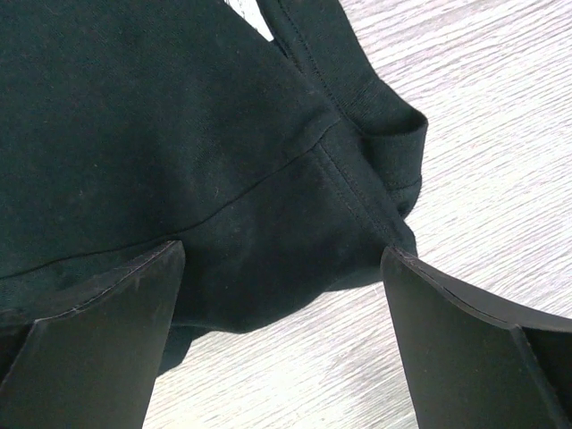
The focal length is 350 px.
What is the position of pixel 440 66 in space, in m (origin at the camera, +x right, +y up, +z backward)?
(0.073, 0.070, -0.165)

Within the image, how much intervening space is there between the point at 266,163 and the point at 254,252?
0.132 ft

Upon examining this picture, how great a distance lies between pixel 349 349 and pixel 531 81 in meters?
0.171

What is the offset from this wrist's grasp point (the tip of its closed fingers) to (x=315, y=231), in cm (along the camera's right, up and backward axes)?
(1.5, 1.0, -0.9)

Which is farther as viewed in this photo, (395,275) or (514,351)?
(395,275)

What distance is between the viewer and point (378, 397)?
20.9 cm

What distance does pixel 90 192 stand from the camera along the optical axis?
5.42 inches

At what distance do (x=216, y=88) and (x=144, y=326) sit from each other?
0.302ft

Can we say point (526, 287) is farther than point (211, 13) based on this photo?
Yes

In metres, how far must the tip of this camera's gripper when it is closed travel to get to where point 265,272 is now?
0.016

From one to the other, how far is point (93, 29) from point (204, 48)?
39 mm

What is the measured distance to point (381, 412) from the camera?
0.698 ft

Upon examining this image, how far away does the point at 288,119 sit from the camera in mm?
147

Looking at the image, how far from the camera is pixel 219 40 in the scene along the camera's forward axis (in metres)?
0.135

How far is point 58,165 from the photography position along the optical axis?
13.3 cm

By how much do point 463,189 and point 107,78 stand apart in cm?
17.5

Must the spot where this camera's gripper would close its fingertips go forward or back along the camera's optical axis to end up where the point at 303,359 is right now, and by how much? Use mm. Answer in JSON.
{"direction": "forward", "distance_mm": 39}

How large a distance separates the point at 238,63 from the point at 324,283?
104 millimetres

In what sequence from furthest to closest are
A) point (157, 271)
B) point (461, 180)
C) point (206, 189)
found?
1. point (461, 180)
2. point (206, 189)
3. point (157, 271)

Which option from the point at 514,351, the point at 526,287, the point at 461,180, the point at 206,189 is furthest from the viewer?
the point at 526,287

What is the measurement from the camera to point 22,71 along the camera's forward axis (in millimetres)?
123

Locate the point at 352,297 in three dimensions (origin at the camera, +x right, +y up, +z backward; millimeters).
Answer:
(35, -44, -186)

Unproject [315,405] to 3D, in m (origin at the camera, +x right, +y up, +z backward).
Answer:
(0.016, -0.109, -0.199)

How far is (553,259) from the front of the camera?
0.215 m

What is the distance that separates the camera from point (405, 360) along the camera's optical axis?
0.397ft

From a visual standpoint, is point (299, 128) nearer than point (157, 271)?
No

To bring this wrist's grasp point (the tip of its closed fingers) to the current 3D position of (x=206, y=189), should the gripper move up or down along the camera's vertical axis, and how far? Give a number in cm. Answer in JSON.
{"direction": "up", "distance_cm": 2.8}
